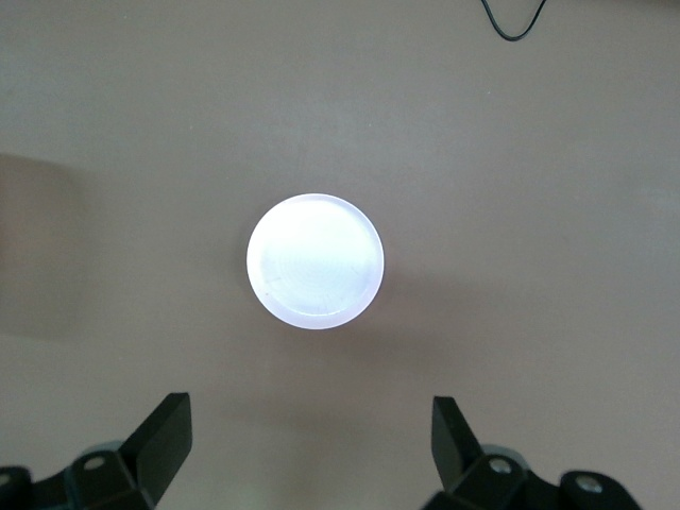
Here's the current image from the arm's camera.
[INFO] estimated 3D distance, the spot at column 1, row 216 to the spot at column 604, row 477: 0.734 metres
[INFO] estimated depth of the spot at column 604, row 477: 0.098 metres
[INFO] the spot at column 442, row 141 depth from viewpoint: 0.546 metres
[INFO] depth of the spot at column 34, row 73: 0.550 metres
